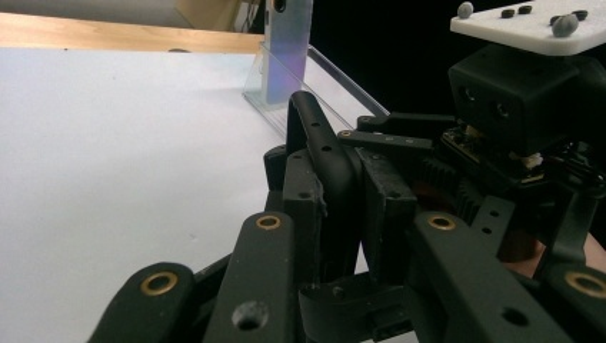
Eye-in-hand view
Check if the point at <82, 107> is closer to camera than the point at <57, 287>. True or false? false
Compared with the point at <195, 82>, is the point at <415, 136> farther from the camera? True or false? false
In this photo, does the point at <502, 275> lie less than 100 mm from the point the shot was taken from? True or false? true
